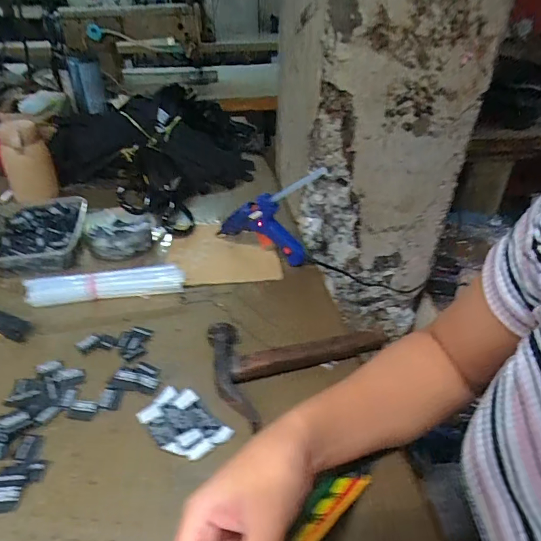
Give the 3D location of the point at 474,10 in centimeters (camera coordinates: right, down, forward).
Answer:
(22.8, -29.1, 46.0)

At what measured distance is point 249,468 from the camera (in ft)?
0.824

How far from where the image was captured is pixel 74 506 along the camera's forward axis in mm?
317

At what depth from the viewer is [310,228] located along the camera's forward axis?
68.2 cm

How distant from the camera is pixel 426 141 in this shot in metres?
0.546

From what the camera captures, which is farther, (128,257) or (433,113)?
(128,257)

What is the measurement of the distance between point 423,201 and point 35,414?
0.544m

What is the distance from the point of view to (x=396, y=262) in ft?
2.150

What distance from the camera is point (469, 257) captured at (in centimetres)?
84.4

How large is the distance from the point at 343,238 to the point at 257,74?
1311 millimetres

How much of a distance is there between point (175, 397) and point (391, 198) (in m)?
0.396

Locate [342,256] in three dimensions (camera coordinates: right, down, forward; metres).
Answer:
(0.114, -0.022, 0.646)

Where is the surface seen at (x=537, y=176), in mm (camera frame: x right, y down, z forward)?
(725, -255, 1118)

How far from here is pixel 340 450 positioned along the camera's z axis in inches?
11.98

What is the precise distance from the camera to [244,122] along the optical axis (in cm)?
116.6

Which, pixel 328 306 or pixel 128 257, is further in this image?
pixel 128 257

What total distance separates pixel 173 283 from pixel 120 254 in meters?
0.118

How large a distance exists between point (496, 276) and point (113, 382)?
357mm

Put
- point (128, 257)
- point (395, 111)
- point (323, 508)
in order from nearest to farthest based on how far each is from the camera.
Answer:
1. point (323, 508)
2. point (395, 111)
3. point (128, 257)

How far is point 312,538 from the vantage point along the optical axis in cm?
25.6

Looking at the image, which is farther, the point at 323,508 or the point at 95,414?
the point at 95,414

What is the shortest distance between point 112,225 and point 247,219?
0.758 ft

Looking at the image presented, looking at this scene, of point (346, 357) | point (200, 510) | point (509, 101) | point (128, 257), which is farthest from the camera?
point (509, 101)
